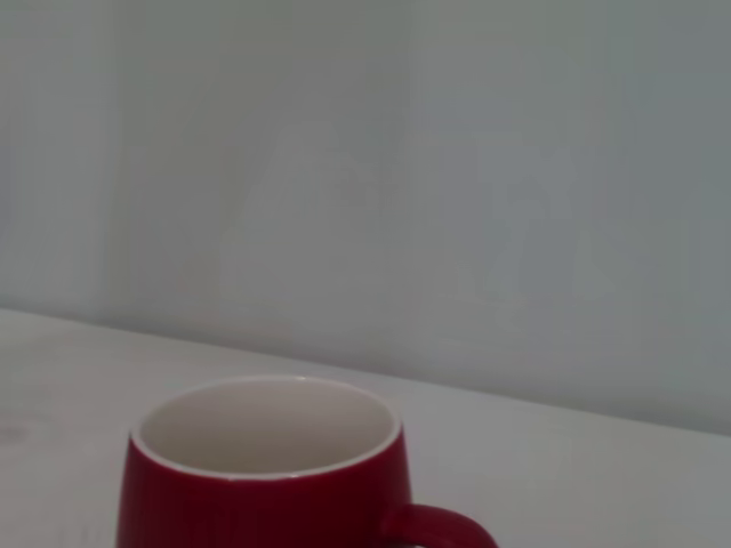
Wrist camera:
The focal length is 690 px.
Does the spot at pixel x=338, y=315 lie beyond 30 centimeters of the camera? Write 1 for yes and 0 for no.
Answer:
1
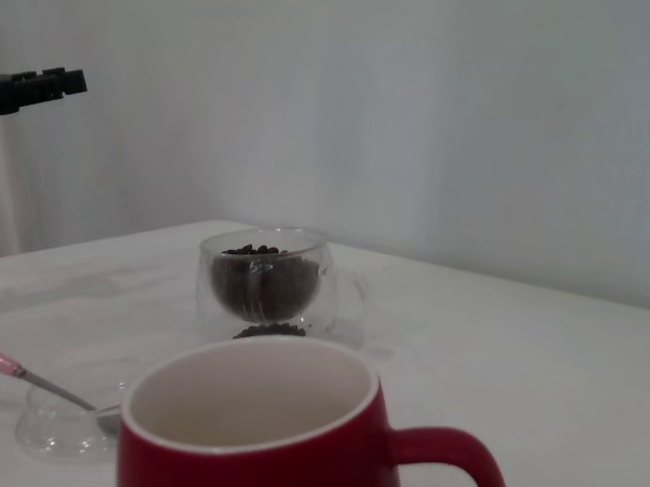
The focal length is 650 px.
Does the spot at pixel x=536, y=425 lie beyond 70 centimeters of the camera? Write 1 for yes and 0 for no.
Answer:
0
